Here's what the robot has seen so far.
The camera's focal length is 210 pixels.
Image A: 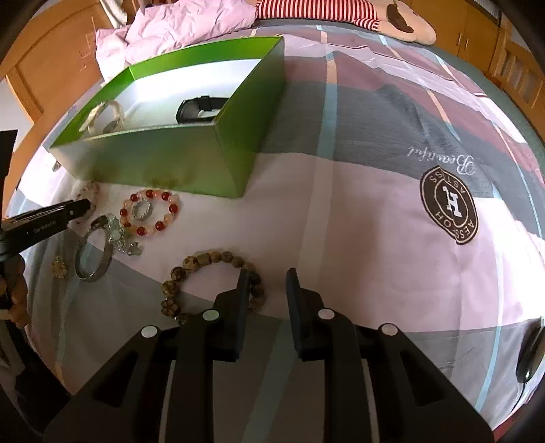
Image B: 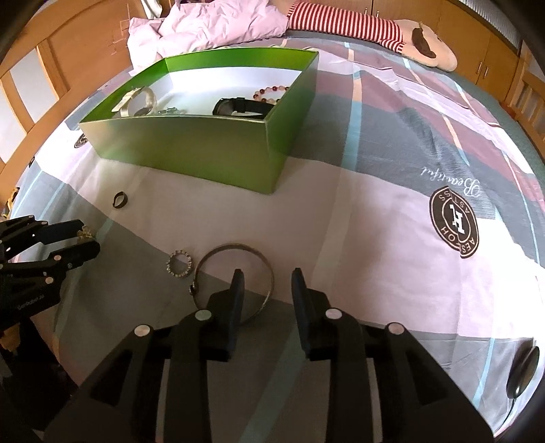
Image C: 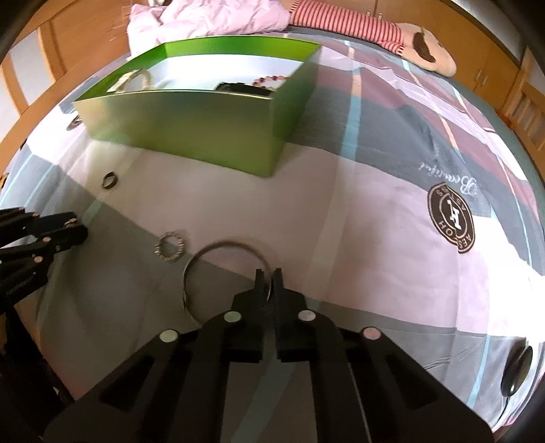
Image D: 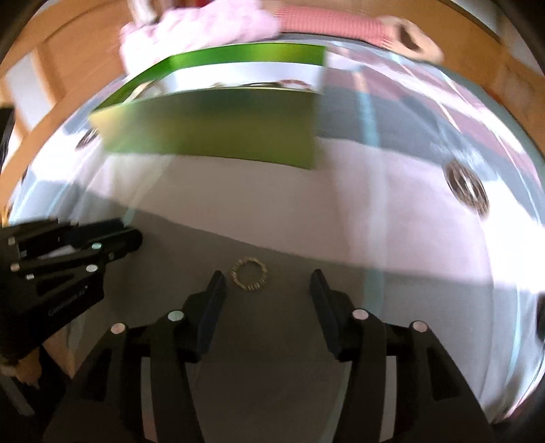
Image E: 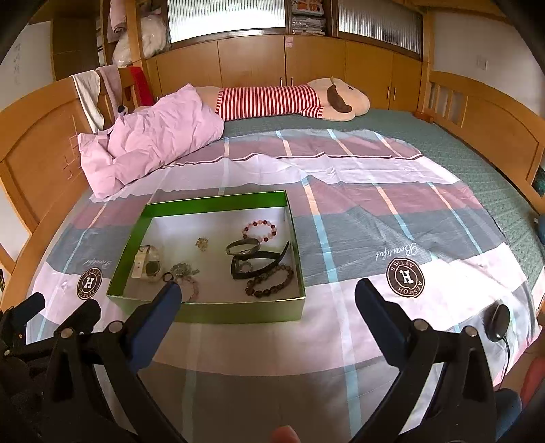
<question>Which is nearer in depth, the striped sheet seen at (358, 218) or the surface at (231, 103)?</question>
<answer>the striped sheet seen at (358, 218)</answer>
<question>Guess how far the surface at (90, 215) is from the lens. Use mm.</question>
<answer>roughly 464 millimeters</answer>
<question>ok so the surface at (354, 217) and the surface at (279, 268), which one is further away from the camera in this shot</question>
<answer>the surface at (354, 217)</answer>
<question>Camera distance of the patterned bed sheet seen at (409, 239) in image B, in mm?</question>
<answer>roughly 148 millimeters</answer>
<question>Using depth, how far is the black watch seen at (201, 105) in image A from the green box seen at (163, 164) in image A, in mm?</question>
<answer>roughly 108 millimeters</answer>
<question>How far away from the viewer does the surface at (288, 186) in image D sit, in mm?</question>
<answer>roughly 165 millimeters</answer>
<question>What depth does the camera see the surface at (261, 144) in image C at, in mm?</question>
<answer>roughly 137 millimeters</answer>
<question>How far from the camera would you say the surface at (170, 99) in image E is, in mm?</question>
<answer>roughly 656 millimeters</answer>
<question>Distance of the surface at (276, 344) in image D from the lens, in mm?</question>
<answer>roughly 106 millimeters</answer>
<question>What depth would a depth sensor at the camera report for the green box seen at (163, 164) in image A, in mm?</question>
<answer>roughly 136 millimeters</answer>
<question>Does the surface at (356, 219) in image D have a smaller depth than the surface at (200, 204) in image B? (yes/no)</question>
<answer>yes</answer>
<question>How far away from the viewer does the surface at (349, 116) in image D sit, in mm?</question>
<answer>roughly 221 millimeters</answer>
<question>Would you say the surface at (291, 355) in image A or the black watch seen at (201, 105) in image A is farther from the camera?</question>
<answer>the black watch seen at (201, 105) in image A</answer>
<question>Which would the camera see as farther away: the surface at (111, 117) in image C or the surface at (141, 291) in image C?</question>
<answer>the surface at (111, 117) in image C</answer>
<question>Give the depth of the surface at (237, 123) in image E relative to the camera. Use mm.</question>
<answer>roughly 916 millimeters</answer>
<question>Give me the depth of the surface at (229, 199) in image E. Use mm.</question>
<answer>roughly 365 millimeters</answer>
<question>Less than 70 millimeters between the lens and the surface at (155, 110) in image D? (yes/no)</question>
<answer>no</answer>
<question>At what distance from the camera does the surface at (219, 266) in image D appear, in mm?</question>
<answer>roughly 133 millimeters</answer>
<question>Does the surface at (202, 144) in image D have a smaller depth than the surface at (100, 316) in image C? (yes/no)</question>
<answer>no</answer>
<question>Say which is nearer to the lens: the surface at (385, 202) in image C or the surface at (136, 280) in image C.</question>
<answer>the surface at (136, 280) in image C</answer>
